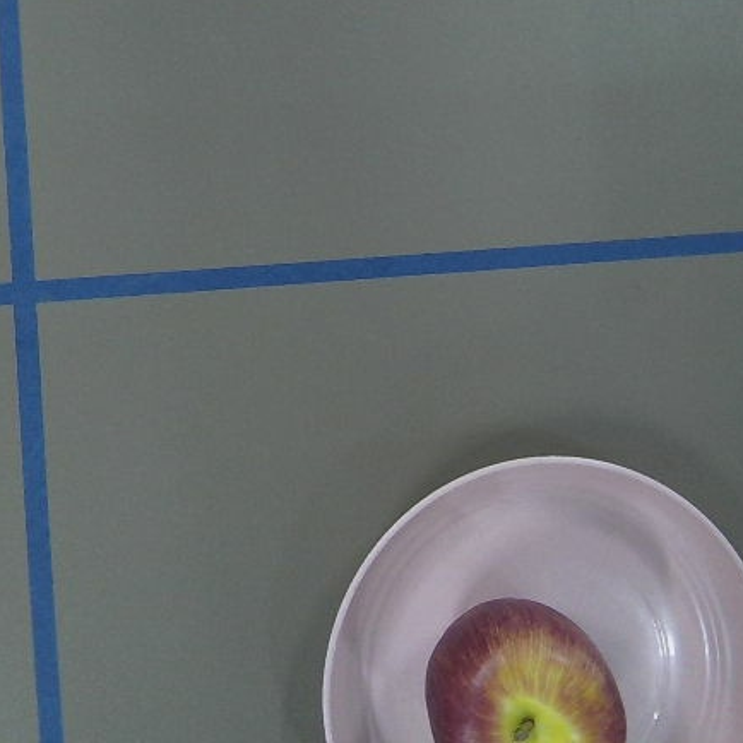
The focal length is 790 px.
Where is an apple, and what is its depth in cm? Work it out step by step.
Location: (514, 675)
Opposite edges: (427, 670), (608, 670)
Size in pixels = 608 - 427 = 181 px
True size ~ 7.1 cm
Distance from the camera = focal length * true size / size in pixels = 790 * 7.1 / 181 = 31.0 cm
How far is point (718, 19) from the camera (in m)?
0.395
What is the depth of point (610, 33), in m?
0.391
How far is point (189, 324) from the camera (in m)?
0.369
